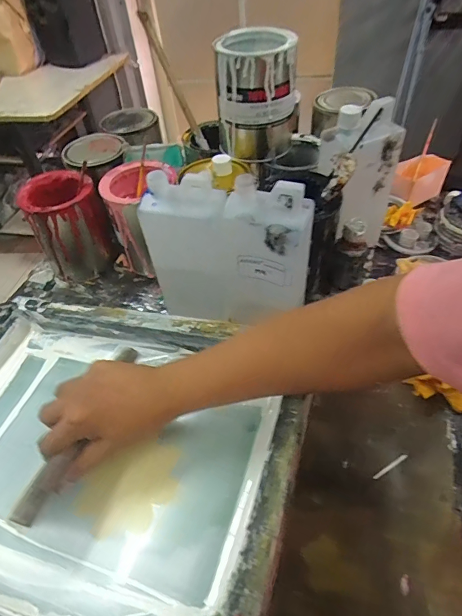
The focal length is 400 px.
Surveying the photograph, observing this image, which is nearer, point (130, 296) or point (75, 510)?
point (75, 510)

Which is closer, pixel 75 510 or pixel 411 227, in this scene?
pixel 75 510

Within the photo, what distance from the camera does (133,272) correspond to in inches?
25.95

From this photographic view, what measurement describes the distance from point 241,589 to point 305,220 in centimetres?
34.4

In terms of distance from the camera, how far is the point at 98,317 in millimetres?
533

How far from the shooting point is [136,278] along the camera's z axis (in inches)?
25.93

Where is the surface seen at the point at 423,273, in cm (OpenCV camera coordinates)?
(15.0, -2.6, 31.0)

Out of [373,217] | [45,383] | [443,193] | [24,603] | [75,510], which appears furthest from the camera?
[443,193]

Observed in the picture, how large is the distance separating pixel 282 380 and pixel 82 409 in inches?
7.38

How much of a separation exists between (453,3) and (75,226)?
1823mm

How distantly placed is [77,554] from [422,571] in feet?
1.233

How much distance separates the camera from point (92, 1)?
1626 mm

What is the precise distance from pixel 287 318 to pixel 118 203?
31.9 centimetres

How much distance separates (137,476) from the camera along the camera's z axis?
41.6 centimetres

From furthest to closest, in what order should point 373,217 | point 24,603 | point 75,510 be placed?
point 373,217 > point 75,510 > point 24,603

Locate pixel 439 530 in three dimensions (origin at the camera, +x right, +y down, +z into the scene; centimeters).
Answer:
(23.8, 25.4, 45.7)

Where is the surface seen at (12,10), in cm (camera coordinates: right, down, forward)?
(-82.9, -112.8, 151.8)

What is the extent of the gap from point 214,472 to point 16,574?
0.665 ft

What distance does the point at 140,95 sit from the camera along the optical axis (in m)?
1.968

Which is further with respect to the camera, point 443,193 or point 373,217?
point 443,193

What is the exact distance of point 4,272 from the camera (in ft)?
7.387

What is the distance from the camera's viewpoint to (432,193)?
73.9 cm

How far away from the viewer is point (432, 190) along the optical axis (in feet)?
2.401
